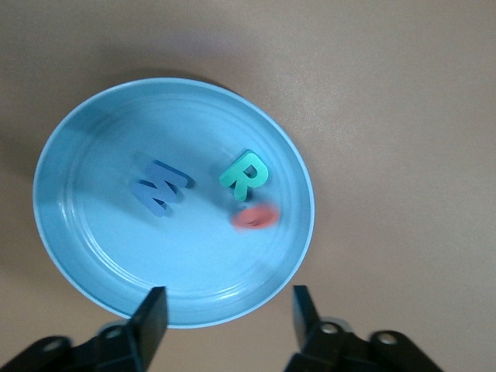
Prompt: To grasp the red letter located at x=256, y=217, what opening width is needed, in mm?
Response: about 18 millimetres

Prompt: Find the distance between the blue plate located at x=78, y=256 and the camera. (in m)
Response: about 0.229 metres

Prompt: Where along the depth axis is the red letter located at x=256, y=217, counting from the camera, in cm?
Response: about 23.5 centimetres

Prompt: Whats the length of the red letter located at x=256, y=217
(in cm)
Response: about 3.5 centimetres

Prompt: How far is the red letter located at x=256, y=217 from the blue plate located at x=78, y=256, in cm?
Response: about 14.1 centimetres

